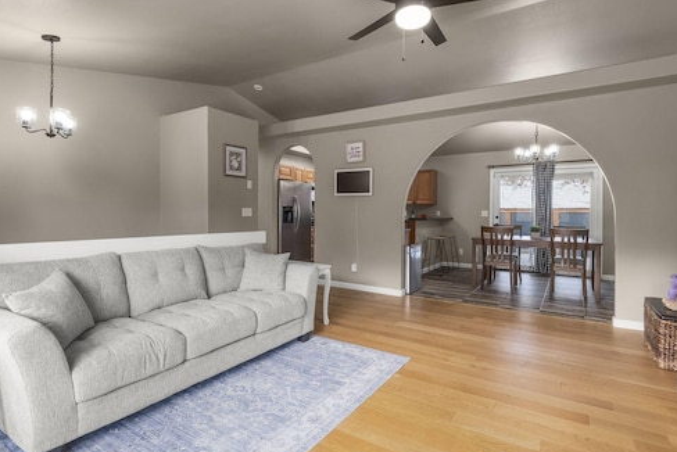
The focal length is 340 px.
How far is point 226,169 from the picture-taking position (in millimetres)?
4759

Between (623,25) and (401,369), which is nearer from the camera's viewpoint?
(401,369)

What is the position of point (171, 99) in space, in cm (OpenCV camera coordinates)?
(-239, -182, 502)

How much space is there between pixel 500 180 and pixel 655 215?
3.67 metres

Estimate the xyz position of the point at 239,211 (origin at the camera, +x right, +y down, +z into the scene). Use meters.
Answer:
(-1.41, -0.21, 4.97)

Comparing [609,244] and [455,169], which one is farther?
[455,169]

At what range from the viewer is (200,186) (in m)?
4.64

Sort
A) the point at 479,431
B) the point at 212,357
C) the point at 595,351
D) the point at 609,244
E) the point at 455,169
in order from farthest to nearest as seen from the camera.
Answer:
the point at 455,169 → the point at 609,244 → the point at 595,351 → the point at 212,357 → the point at 479,431

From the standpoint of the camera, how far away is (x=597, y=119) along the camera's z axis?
11.1ft

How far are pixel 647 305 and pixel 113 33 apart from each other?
542cm

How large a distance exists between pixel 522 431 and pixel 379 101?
15.4ft

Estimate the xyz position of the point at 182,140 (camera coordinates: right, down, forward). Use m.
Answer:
(-2.13, -1.17, 4.79)

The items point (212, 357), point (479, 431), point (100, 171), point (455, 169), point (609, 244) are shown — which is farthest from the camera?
point (455, 169)

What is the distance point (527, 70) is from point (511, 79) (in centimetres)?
28

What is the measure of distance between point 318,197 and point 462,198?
11.2 ft

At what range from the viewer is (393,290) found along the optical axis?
4.72 metres

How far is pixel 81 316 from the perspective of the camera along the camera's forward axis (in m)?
1.97

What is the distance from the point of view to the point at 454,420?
188 centimetres

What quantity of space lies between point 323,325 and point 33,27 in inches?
148

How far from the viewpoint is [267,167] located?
5.95 meters

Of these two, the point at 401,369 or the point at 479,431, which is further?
the point at 401,369

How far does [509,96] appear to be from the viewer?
3.55 metres

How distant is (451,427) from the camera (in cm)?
182
